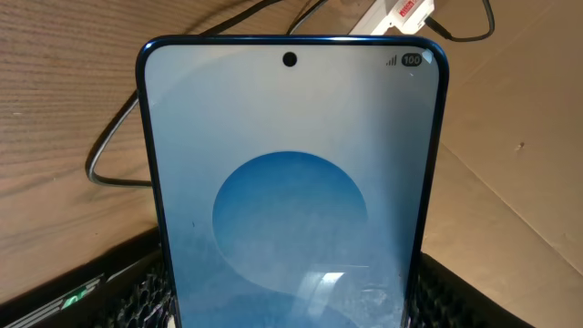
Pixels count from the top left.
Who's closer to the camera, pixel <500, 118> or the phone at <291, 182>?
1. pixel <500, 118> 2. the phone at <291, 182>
2.
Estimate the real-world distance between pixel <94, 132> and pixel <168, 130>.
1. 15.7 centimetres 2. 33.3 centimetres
1.
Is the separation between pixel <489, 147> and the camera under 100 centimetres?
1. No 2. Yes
2.
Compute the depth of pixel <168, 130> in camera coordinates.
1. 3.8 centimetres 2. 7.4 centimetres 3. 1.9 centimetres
2.
